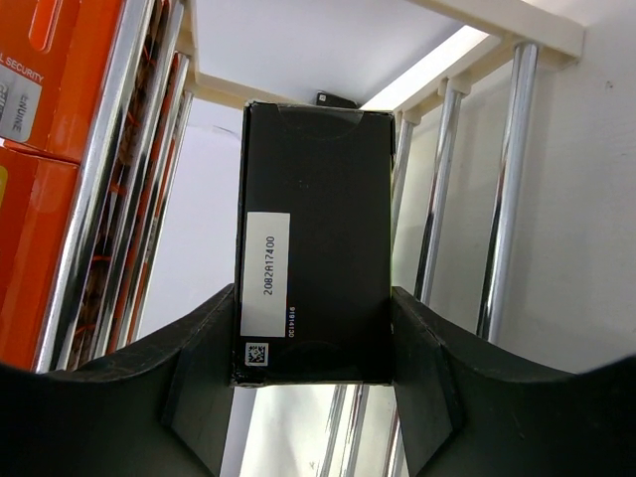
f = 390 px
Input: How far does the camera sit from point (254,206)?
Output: Point (254,206) sits 127 millimetres from the camera.
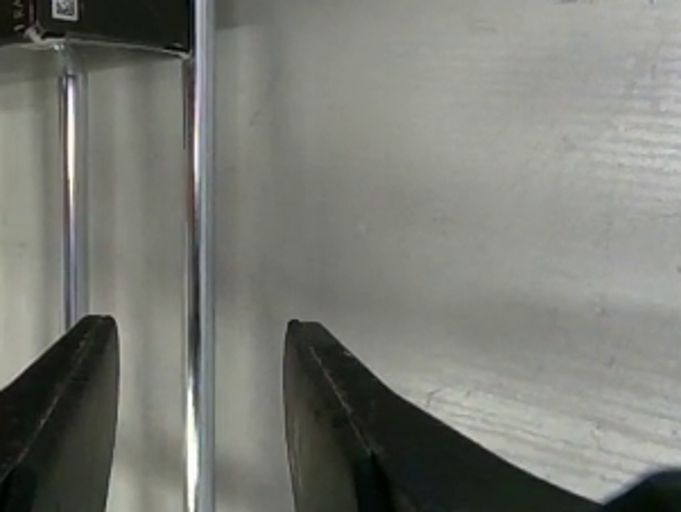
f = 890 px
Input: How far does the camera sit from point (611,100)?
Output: Point (611,100) sits 209 millimetres from the camera.
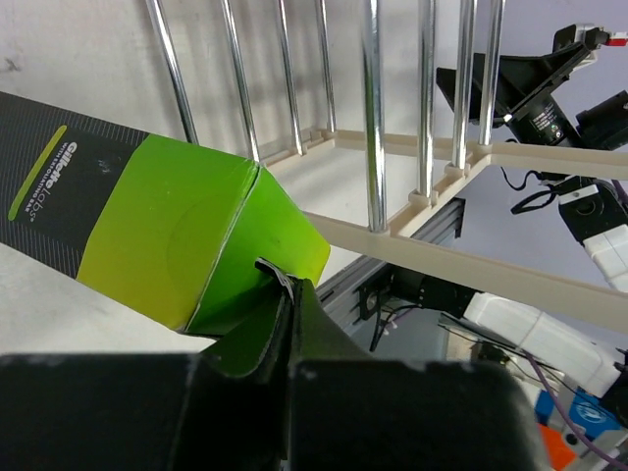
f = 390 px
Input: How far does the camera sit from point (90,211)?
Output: Point (90,211) sits 121 millimetres from the camera.
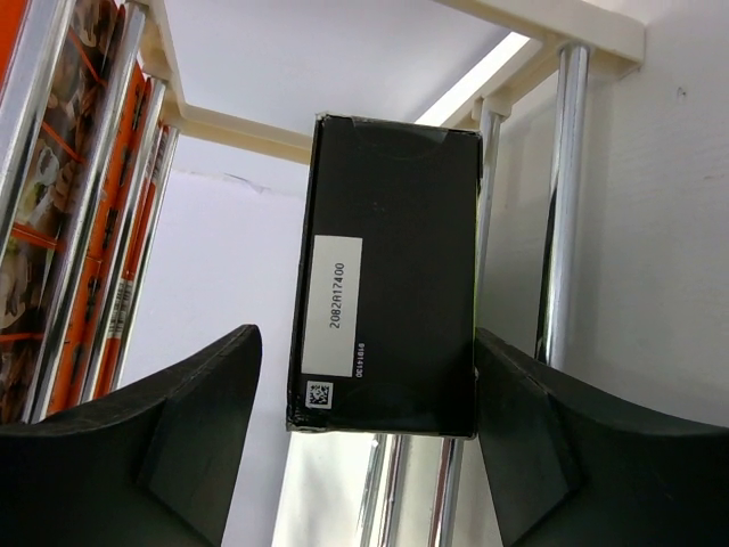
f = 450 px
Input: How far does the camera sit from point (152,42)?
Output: Point (152,42) sits 199 millimetres from the camera.
